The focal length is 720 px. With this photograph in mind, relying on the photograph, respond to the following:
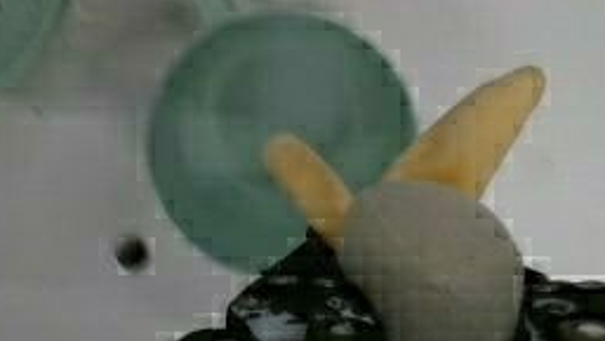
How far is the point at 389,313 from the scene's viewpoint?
0.126m

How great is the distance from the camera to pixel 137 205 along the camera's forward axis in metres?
0.369

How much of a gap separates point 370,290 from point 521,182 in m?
0.283

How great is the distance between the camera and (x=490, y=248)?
132 mm

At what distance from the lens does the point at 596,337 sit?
118 mm

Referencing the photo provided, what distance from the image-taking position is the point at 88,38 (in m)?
0.374

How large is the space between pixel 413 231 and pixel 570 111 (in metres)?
0.298

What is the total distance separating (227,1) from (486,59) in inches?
5.66

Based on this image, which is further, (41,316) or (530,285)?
(41,316)

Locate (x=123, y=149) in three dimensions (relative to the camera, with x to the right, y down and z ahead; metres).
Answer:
(-0.093, -0.011, 0.371)

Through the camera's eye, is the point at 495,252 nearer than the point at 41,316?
Yes

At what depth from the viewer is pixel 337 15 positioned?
395 mm

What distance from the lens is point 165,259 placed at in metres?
0.367

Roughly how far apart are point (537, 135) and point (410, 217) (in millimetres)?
283

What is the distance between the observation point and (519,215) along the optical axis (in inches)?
15.38

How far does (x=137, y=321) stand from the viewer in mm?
362

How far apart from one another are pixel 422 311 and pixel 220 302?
0.258 m

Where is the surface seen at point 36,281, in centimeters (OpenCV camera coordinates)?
(-13.3, 5.6, 35.9)

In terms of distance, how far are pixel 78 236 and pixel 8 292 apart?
44mm

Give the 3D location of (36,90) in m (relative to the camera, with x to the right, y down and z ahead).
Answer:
(-0.139, -0.042, 0.369)
